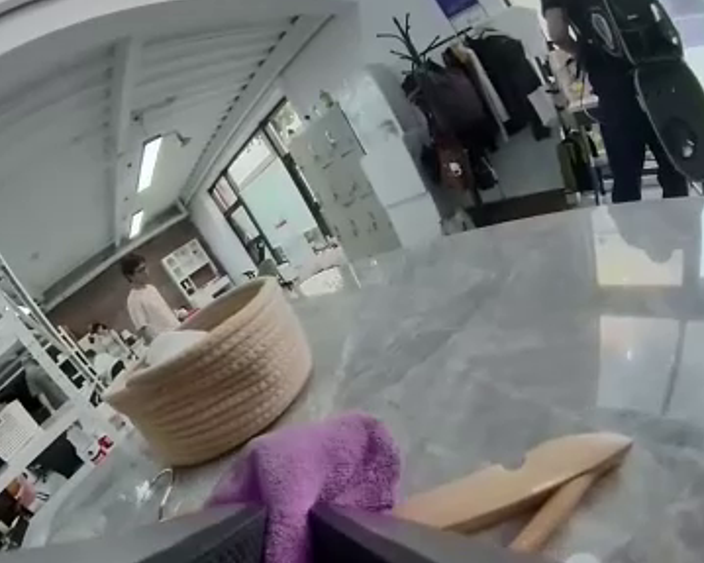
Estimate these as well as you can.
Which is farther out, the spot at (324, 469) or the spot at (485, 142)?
the spot at (485, 142)
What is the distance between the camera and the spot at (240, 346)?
17.8 centimeters
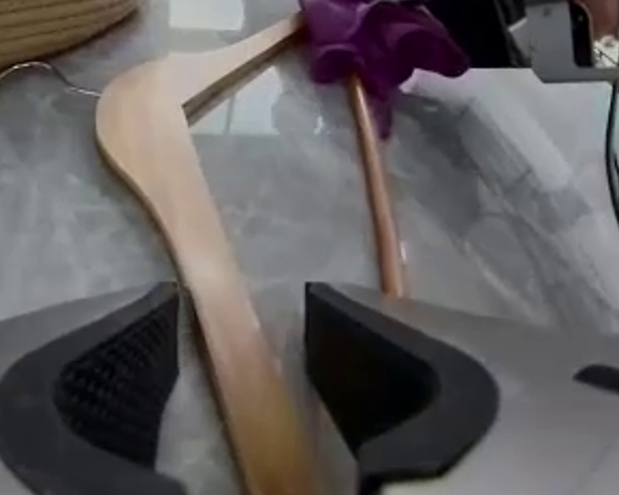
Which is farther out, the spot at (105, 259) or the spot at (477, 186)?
the spot at (477, 186)
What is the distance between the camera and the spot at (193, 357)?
11.0 centimeters
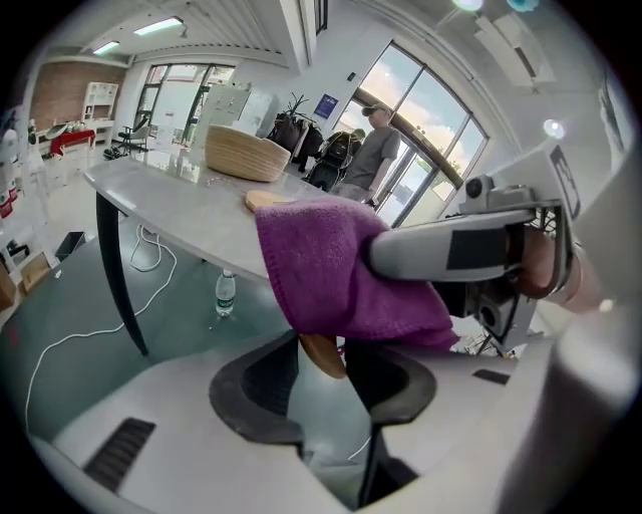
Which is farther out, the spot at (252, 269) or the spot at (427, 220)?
the spot at (427, 220)
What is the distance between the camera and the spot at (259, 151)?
27.1 centimeters
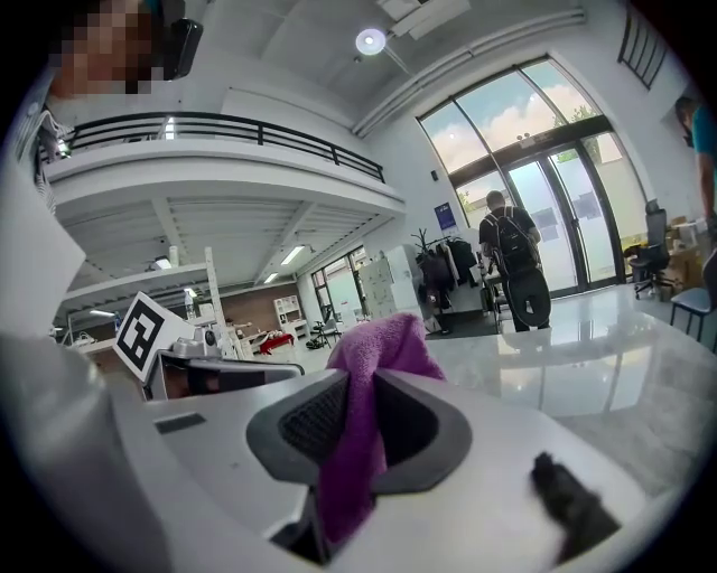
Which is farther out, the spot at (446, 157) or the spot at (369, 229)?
the spot at (369, 229)
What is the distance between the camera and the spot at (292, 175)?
168.6 centimeters
